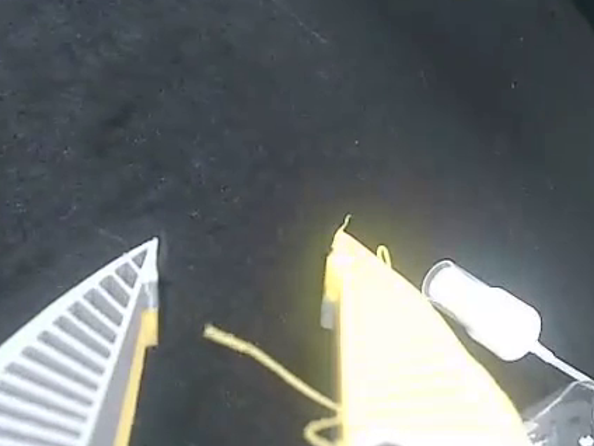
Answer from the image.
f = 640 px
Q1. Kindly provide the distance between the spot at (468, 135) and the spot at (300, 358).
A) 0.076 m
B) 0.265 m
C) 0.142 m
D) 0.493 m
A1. C) 0.142 m

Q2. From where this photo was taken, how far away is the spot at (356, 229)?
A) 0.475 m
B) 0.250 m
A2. B) 0.250 m

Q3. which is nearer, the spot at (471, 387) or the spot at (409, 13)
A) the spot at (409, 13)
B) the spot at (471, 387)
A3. B) the spot at (471, 387)

